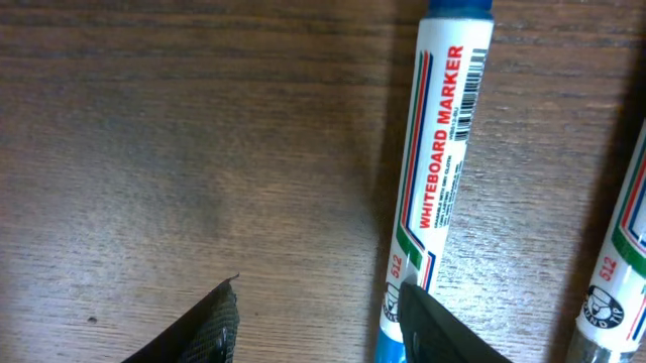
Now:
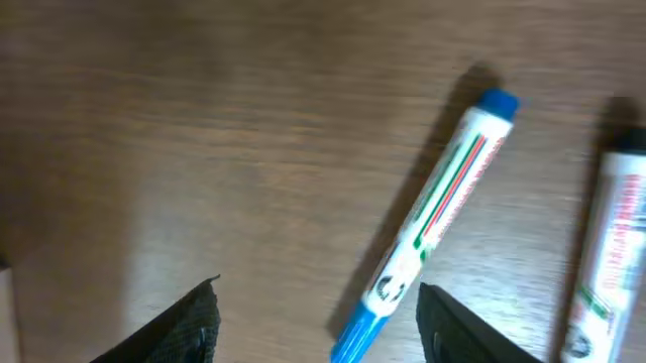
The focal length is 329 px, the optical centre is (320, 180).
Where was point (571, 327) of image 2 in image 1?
[597, 288]
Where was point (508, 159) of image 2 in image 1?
[516, 49]
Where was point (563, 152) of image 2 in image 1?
[603, 31]
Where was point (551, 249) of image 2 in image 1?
[571, 184]
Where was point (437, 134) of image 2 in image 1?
[408, 12]
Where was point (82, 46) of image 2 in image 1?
out of view
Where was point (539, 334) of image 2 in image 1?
[545, 298]
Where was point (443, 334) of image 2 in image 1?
on the gripper
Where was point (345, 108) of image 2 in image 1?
out of view
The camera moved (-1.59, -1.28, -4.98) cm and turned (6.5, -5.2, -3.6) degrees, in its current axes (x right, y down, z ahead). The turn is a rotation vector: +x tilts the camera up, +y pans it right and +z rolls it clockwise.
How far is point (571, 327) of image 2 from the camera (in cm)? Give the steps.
Same point in image 1: (597, 288)
Lens distortion: small
Corrected for the turn = (597, 288) rotated by (-6.5, 5.2, 3.6) degrees = (659, 364)
Disparity in x = 659 − 571 = 88 px
Pixels from centre = 659 − 320 = 339 px
Depth = (focal length × move right − pixels from centre × move ahead) ÷ disparity = (329 × (-1.59) − 339 × (-4.98)) ÷ 88 = (-523.11 − (-1688.22)) ÷ 88 = 1165.11 ÷ 88 = 13.2 cm
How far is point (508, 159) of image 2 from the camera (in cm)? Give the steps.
Same point in image 1: (516, 49)
Lens distortion: small
Corrected for the turn = (516, 49) rotated by (-6.5, 5.2, 3.6) degrees = (558, 98)
Disparity in y = 98 − 159 = -61 px
Pixels from centre = 98 − 180 = -82 px
Depth = (focal length × move down − pixels from centre × move ahead) ÷ disparity = (329 × (-1.28) − (-82) × (-4.98)) ÷ (-61) = (-421.12 − 408.36) ÷ (-61) = -829.48 ÷ (-61) = 13.6 cm
